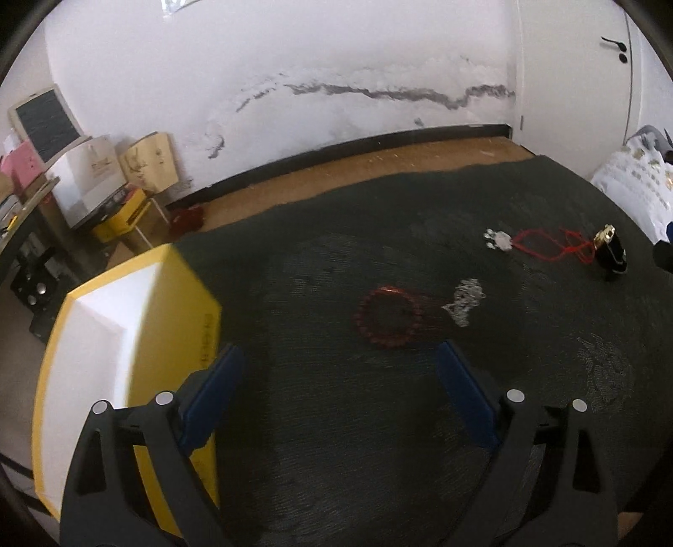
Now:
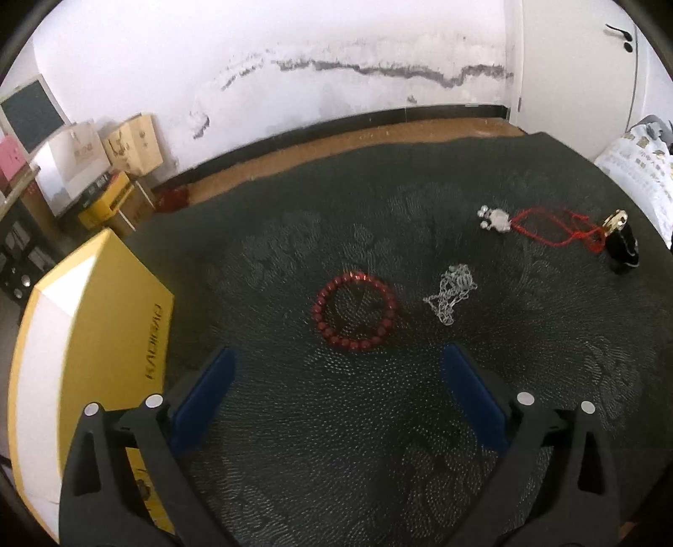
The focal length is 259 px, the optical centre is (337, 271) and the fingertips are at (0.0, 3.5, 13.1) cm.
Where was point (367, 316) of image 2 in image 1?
[399, 320]
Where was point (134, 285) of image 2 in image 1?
[189, 295]
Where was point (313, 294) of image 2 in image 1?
[352, 304]
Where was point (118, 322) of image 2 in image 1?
[178, 327]
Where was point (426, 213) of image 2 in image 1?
[442, 235]
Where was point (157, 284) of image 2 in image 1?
[208, 295]
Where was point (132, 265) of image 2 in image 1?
[187, 275]
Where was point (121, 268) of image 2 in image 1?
[179, 277]
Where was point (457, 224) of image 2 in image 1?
[467, 244]
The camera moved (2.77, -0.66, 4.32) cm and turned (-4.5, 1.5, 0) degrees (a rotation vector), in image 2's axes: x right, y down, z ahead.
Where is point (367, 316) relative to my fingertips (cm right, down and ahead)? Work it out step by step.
Match in image 1: (399, 320)
Lens distortion: too large to triangulate
Depth ≈ 19.6 cm
Right of the camera = (x − centre x) × depth ÷ focal length = (367 − 337) × 19.6 ÷ 259 = 2.3 cm
Down from the camera = (y − centre y) × depth ÷ focal length = (316 − 271) × 19.6 ÷ 259 = 3.4 cm
From the fingertips = (right, down, depth) − fingertips = (2.3, 3.4, 19.6) − (0.0, 3.5, 13.1) = (2.3, -0.1, 6.5) cm
Between the fingers? no
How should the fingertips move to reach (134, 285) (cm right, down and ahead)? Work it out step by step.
Match in image 1: (189, 295)
Lens distortion: too large to triangulate
Depth ≈ 17.9 cm
Right of the camera ≈ -18.3 cm
Down from the camera ≈ 1.3 cm
From the fingertips = (right, down, depth) − fingertips = (-18.3, 1.3, 17.9) − (0.0, 3.5, 13.1) = (-18.3, -2.2, 4.8) cm
Between the fingers? no
